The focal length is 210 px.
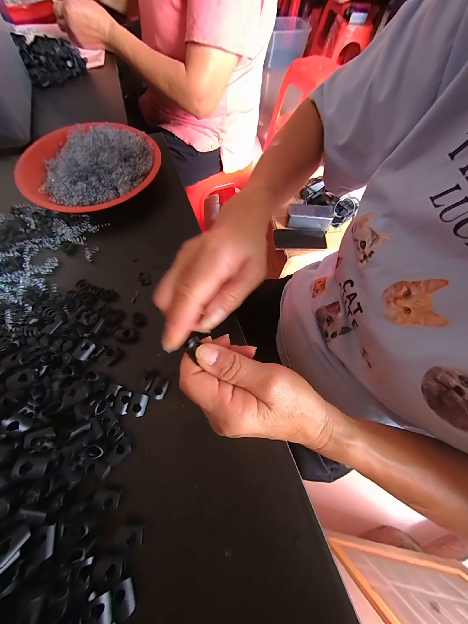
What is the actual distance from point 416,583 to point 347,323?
0.766 meters

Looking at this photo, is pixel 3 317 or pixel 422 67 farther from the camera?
pixel 3 317

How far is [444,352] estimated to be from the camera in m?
0.162

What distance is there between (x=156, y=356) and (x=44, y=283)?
0.167 m

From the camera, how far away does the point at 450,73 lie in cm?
15.0

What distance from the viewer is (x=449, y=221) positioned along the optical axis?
0.155 metres

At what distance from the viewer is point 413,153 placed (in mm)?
174

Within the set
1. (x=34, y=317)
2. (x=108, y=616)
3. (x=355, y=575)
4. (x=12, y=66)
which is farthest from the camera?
(x=355, y=575)

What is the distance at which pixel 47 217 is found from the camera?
27.7 cm

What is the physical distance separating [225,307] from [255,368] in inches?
2.13

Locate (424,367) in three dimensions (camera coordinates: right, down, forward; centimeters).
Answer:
(15.4, 4.5, 17.2)

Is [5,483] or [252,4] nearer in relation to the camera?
[5,483]

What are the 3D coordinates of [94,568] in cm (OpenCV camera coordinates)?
(-10.3, 18.8, 15.4)

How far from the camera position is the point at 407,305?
0.595 ft

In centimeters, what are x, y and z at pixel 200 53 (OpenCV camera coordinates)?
(-7.5, -57.5, 45.2)

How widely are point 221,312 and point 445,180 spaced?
0.200 metres

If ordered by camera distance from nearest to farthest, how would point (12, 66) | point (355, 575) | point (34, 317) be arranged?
1. point (34, 317)
2. point (12, 66)
3. point (355, 575)

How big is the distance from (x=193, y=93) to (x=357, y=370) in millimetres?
695

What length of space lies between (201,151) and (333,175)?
0.552 m

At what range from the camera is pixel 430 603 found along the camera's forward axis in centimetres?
47.5

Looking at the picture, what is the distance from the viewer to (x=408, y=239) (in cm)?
17.9

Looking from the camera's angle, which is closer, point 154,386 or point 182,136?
point 154,386

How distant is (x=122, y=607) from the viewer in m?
0.146
